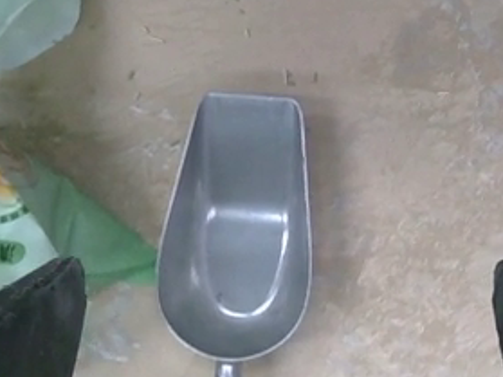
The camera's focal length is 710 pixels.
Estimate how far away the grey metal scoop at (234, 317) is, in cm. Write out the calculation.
Physical size ≈ 7.1 cm
Edges: (164, 317), (300, 317)
Apparent size = 300 - 164 = 136 px
Distance = focal length × physical size / apparent size = 710 × 7.1 / 136 = 37.1 cm
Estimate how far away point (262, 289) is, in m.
0.398
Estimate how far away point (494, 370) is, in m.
0.392
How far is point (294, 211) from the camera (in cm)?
38.9
